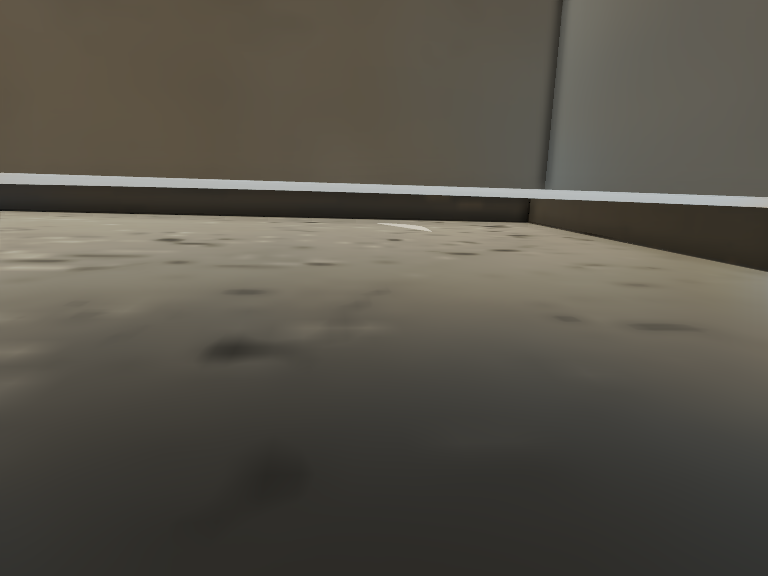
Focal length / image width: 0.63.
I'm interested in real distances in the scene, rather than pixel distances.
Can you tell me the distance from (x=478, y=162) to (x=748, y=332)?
185mm

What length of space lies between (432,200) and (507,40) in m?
0.082

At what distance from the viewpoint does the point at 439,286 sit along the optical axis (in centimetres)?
9.1

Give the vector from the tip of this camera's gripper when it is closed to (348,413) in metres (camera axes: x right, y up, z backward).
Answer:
(0.003, 0.010, 0.081)

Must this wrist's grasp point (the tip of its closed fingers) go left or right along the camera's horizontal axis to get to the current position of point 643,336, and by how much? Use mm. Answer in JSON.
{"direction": "right", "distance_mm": 40}

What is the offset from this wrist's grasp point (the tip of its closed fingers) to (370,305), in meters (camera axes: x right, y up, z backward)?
(0.004, 0.018, 0.045)

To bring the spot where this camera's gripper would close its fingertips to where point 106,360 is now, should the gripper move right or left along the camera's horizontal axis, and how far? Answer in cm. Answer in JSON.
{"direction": "left", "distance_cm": 2.2}

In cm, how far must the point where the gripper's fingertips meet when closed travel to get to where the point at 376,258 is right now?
2.8

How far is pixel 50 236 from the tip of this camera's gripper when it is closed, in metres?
0.103

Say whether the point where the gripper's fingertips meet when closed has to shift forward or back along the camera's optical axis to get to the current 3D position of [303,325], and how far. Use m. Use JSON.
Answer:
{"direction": "back", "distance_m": 0.057}

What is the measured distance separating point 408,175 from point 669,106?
11.3 cm

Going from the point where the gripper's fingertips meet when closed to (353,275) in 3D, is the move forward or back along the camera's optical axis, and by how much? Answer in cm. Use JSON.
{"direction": "back", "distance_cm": 2.1}

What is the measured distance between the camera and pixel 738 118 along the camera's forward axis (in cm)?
13.0

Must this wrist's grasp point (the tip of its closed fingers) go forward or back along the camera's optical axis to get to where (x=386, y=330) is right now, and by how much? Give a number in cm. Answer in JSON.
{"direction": "back", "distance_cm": 5.8}

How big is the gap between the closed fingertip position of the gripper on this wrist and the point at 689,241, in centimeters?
10.7

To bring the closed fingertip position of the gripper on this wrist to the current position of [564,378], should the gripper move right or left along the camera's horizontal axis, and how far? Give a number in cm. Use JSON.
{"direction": "right", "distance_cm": 2.4}

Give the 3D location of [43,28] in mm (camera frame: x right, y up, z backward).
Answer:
(-144, 110, -207)

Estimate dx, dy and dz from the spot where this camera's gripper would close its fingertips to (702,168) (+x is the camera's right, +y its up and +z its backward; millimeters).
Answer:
(98, 55, -22)

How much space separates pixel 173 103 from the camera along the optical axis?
21.8cm

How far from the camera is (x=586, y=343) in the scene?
0.197 feet
